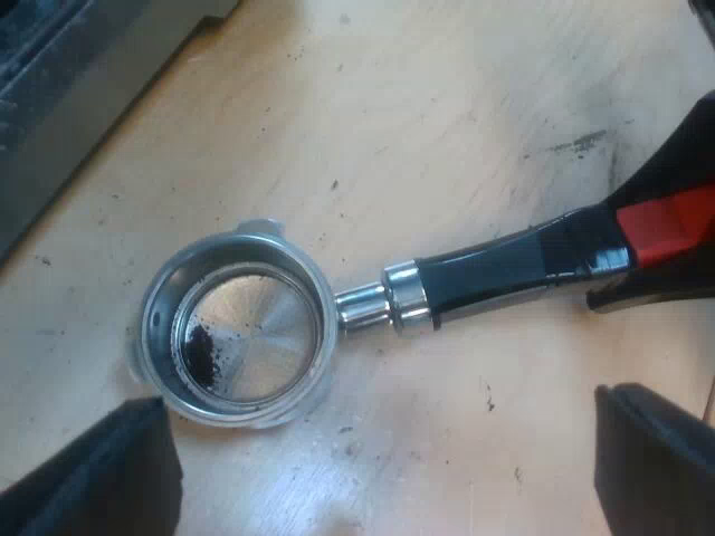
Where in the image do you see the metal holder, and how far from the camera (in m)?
[240,329], 0.242 m

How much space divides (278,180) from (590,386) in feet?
0.483

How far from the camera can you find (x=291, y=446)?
0.232 m

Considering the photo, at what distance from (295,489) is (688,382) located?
0.166 m

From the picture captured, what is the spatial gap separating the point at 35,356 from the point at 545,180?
0.701 feet

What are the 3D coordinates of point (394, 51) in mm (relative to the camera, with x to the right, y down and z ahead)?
(13, -105, 306)

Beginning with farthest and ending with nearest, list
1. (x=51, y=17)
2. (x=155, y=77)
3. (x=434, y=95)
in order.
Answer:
(x=434, y=95) > (x=155, y=77) > (x=51, y=17)

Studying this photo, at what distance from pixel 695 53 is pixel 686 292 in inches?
7.03

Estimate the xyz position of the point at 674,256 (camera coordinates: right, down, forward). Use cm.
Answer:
(10.5, -1.0, 23.2)

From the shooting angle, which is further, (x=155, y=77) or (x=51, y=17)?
(x=155, y=77)

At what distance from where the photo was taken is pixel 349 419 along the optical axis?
240 mm

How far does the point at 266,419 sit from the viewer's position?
0.225 metres

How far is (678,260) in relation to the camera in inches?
9.19

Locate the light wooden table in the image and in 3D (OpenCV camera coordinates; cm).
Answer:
[425,123], at (2.5, -7.1, 29.6)

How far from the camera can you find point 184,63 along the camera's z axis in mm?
278

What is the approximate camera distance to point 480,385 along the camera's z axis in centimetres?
25.6

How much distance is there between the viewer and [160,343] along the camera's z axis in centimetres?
21.7

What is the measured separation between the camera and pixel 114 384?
0.740 ft

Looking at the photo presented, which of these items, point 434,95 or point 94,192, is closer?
point 94,192

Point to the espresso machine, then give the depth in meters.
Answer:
[78,78], 0.211 meters
